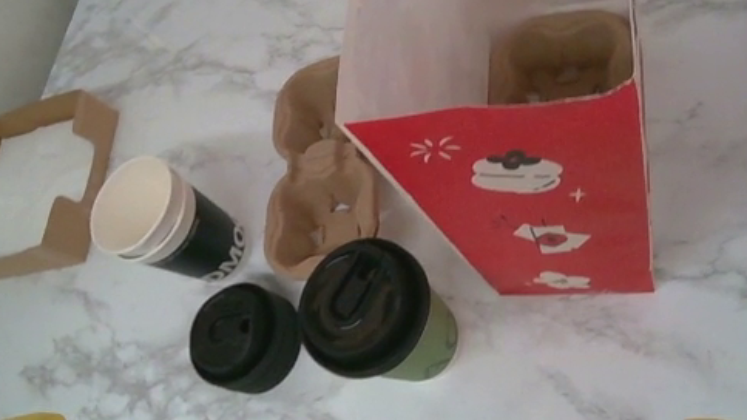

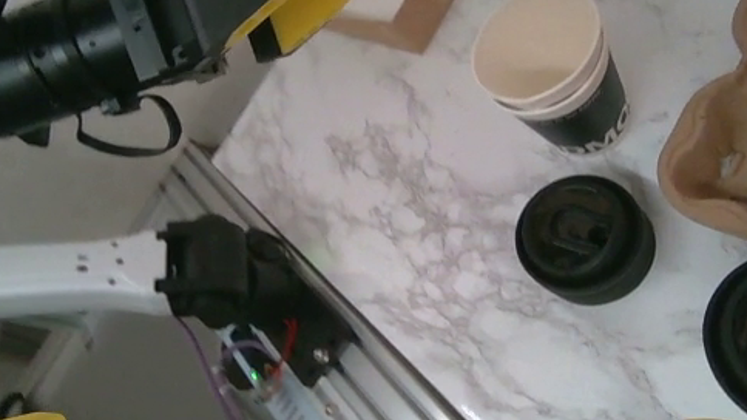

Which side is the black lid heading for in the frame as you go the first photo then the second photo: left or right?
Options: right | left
right
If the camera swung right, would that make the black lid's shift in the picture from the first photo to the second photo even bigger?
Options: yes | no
no
